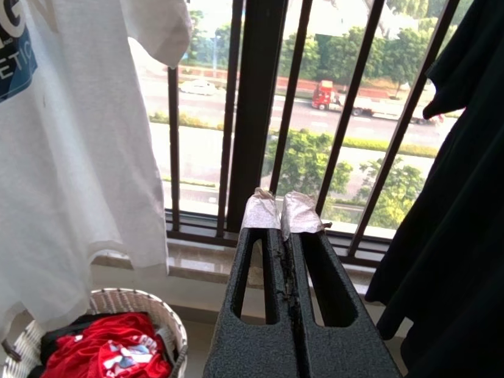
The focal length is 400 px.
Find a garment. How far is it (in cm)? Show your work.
Position in the image: (104, 375)
Edges: (45, 370), (170, 370)
Size in the image = 170 − 45 = 125 px
True size ≈ 25.7 cm
Distance = focal length × true size ÷ size in the image = 400 × 25.7 ÷ 125 = 82.2 cm
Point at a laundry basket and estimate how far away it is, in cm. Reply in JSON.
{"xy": [112, 300], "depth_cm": 93.5}
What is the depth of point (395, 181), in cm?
96.7
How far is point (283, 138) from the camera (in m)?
0.915
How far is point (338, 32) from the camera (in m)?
0.727
